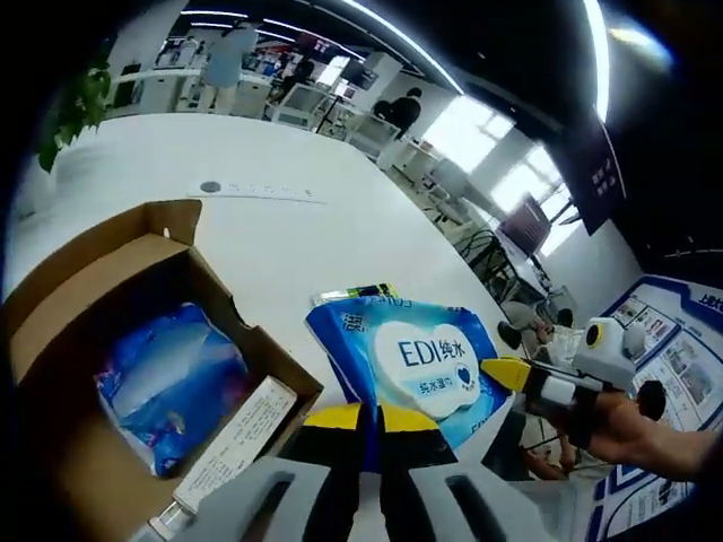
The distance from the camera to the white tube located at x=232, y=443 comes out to eleven centimetres.
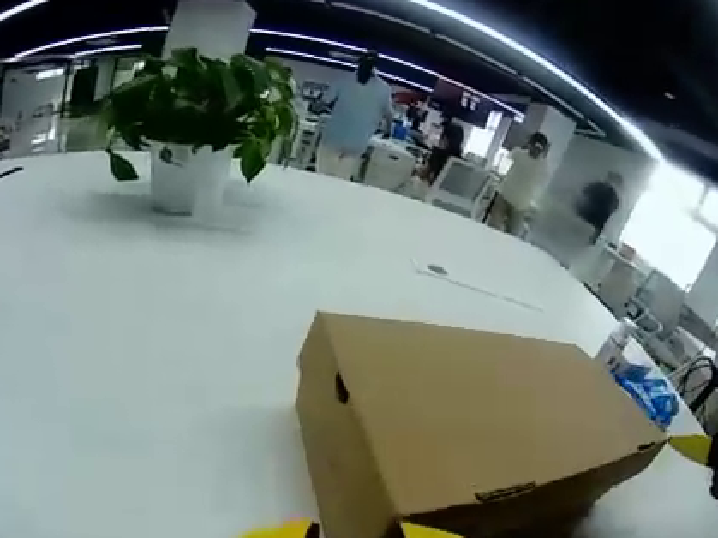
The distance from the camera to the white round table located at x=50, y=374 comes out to twenty-two centimetres.
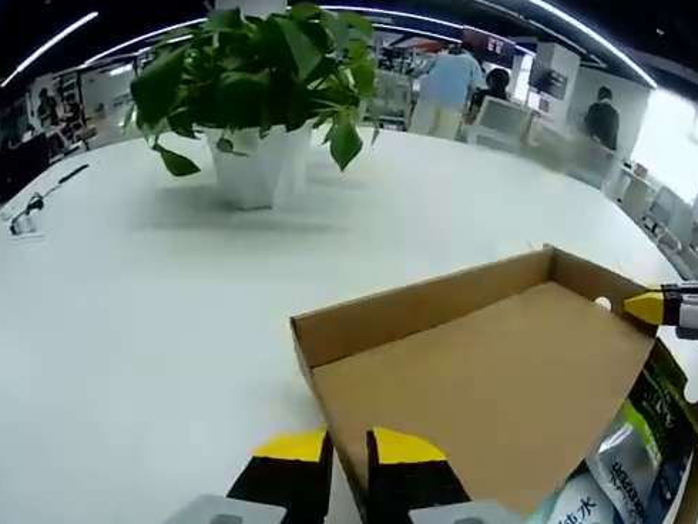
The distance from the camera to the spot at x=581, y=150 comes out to one hundred seventy-eight centimetres.
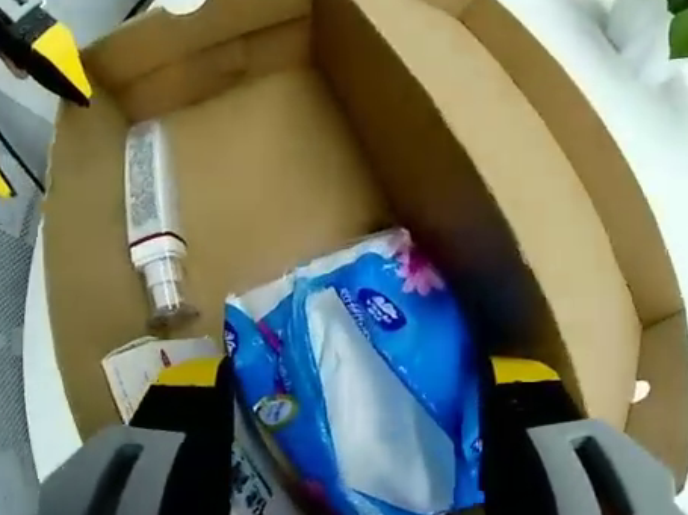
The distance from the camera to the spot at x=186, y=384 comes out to nine centimetres.
